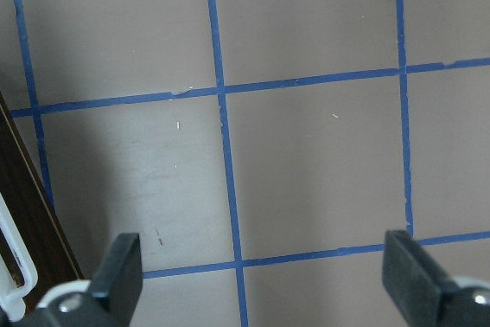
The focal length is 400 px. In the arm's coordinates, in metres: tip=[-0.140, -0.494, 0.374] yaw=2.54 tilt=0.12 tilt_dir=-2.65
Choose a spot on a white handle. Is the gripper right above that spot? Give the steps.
White handle: pixel (9, 295)
Spot straight below the gripper: (232, 144)
Offset right in the image ~ -0.215 m
Offset up in the image ~ -0.123 m
Image right, in the arm's axes = (cos(yaw), sin(yaw)) = (cos(2.54), sin(2.54)) = (-0.824, 0.566)
Image up, in the arm's axes = (-sin(yaw), cos(yaw)) = (-0.566, -0.824)
Move = offset right * image right + offset up * image up = -0.215 * (-0.824, 0.566) + (-0.123) * (-0.566, -0.824) = (0.247, -0.020) m
Target = tip + move = (-0.140, -0.494) + (0.247, -0.020) = (0.107, -0.514) m
Length of the move = sqrt(0.247**2 + (-0.020)**2) = 0.248 m
Lined up (within 0.02 m)? 0.248 >= 0.02, so no
